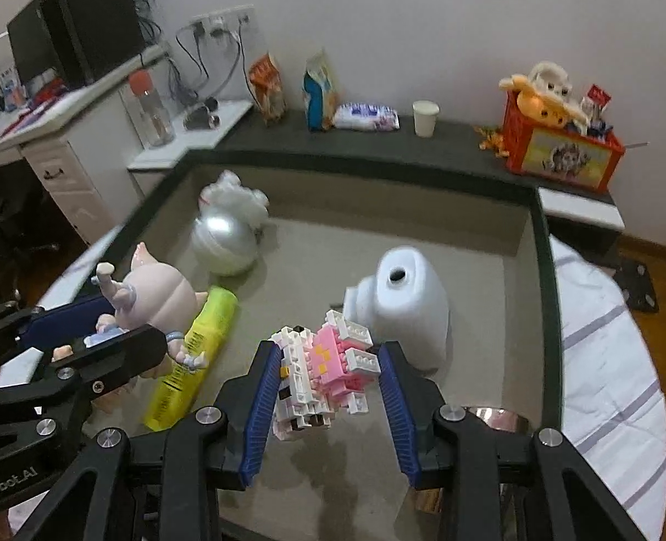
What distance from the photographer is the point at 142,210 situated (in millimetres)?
222

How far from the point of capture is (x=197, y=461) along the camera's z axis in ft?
0.201

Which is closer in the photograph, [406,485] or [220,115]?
[406,485]

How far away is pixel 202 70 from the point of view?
3.175ft

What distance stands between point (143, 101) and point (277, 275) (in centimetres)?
91.4

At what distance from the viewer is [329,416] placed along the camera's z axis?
0.383ft

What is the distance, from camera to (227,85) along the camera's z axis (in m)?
1.007

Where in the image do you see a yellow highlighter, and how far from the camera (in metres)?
[209,332], 0.194 metres

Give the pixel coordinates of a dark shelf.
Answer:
(455, 135)

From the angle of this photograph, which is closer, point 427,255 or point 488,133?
point 427,255

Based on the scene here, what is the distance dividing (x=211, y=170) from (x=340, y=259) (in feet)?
0.444

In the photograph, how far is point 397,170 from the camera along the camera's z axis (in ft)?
0.737

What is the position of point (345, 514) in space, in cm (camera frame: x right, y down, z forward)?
(0.7, 12.4, 14.0)

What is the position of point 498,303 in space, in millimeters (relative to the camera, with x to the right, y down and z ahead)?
(111, 22, 207)

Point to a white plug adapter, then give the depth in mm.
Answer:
(403,308), 154 mm

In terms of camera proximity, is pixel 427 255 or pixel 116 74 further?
pixel 116 74

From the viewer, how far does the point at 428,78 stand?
0.862 metres

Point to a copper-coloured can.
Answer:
(499, 421)

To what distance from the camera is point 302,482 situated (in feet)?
0.500

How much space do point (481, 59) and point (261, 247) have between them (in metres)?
0.911

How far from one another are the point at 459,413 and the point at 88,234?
4.279 feet

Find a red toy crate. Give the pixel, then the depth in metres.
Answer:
(562,154), 0.685 metres
